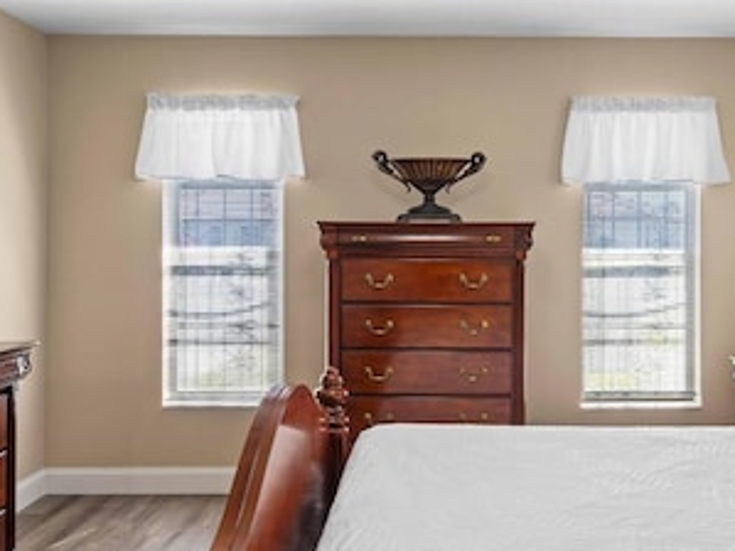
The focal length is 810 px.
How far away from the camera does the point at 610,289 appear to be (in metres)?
4.36

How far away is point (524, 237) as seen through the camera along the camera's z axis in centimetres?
372

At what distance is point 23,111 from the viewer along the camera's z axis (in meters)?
4.24

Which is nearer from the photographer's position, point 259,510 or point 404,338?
point 259,510

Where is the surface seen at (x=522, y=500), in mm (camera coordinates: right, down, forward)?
(383, 547, 1986)

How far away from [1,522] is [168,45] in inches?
100

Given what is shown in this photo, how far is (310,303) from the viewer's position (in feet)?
14.6

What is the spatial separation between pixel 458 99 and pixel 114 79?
186cm

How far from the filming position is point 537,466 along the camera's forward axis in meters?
2.29

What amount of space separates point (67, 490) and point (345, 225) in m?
2.18

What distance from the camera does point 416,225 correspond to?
381cm

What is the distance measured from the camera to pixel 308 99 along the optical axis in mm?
4375

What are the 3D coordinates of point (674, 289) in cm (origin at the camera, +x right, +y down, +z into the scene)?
(170, 7, 435)

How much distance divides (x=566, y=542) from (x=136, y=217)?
3.39 meters

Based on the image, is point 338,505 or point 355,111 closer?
point 338,505

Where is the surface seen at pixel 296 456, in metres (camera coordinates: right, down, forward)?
(-0.17, 0.44, 2.06)

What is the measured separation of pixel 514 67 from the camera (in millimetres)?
4279

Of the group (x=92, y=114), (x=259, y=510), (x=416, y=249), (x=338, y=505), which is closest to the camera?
(x=259, y=510)

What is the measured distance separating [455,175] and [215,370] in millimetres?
1705

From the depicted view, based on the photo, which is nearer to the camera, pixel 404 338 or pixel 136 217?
pixel 404 338

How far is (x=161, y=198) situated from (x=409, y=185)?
1.37 metres

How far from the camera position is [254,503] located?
1.61 m

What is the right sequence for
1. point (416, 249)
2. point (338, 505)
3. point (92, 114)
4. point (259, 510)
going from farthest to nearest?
1. point (92, 114)
2. point (416, 249)
3. point (338, 505)
4. point (259, 510)
